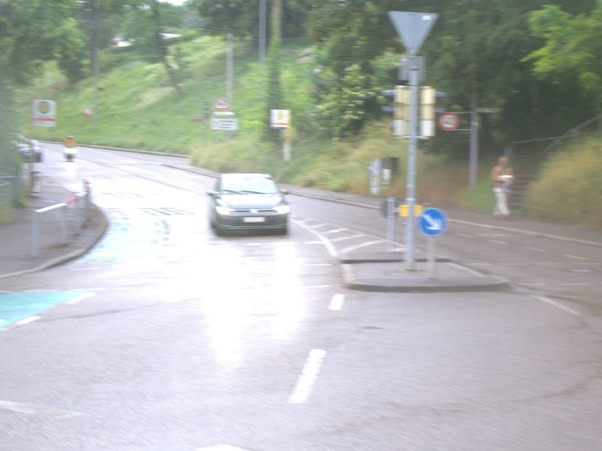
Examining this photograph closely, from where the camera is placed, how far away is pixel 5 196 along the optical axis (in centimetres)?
3420

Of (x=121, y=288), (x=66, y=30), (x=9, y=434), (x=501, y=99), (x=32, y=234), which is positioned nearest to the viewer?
(x=9, y=434)

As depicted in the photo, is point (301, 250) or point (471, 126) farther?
point (471, 126)

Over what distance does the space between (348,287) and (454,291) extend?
161 centimetres

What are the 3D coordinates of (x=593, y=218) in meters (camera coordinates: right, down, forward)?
(7.65, -0.19, 34.59)

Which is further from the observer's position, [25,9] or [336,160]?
[336,160]

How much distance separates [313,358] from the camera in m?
11.7

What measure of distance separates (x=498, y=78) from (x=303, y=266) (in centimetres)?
2154

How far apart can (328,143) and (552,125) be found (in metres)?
18.5

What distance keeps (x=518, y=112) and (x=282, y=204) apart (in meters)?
16.4

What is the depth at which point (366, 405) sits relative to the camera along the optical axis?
9486 millimetres

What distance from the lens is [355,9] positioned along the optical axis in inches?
1807

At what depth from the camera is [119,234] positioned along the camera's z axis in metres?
30.6

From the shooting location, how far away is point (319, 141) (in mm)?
65312

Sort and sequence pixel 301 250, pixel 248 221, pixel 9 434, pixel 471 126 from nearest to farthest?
1. pixel 9 434
2. pixel 301 250
3. pixel 248 221
4. pixel 471 126

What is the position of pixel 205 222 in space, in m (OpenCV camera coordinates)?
(-2.45, -0.09, 34.23)

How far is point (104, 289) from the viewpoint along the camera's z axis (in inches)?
768

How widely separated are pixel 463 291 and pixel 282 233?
1224 centimetres

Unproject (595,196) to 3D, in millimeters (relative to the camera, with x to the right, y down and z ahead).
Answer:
(7669, -753, 34415)

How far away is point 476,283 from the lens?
1897cm

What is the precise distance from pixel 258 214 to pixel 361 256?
24.3 ft

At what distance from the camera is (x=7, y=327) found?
15238 mm

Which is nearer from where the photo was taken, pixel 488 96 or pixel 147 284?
pixel 147 284
